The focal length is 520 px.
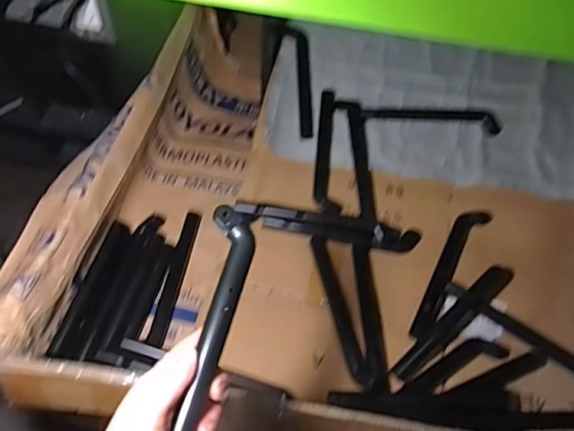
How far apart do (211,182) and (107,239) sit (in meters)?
0.203

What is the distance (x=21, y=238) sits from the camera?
26.37 inches

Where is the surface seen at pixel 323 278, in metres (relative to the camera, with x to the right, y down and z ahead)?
(0.055, 0.096, 0.787)

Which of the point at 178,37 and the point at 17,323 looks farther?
the point at 178,37

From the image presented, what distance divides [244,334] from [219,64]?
569 mm

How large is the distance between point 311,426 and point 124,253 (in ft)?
1.241

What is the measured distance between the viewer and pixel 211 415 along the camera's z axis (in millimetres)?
402

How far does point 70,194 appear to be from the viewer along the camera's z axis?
0.696 m

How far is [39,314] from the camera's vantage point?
63.3cm

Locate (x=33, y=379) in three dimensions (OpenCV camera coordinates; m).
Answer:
(-0.269, 0.173, 0.545)

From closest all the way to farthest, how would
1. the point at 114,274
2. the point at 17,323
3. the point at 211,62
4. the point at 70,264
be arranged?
the point at 17,323, the point at 70,264, the point at 114,274, the point at 211,62

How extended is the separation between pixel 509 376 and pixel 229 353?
0.385 meters

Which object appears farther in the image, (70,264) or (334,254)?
(334,254)

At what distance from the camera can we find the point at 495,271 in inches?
29.88

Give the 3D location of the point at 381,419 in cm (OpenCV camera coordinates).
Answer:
(10.3, 22.3, 56.8)

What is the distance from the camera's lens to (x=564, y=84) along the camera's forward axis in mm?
920

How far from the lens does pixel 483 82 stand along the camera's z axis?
93.3cm

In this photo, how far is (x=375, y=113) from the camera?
3.036 ft

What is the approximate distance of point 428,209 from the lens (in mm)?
852

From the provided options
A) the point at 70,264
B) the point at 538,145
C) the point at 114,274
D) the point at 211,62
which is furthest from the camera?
the point at 211,62

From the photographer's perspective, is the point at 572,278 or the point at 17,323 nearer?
the point at 17,323

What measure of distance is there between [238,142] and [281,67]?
0.521ft

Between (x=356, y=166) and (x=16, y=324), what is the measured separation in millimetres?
555
